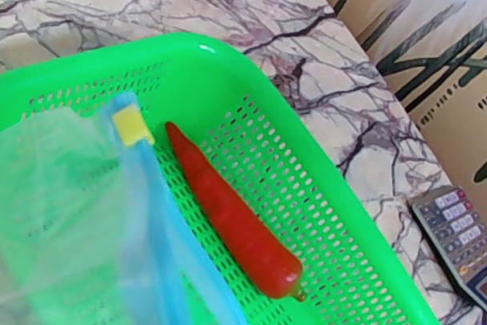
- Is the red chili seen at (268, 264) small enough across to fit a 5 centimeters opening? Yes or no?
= Yes.
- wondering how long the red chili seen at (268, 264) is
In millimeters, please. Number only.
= 161
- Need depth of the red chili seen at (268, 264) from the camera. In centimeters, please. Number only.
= 42.7
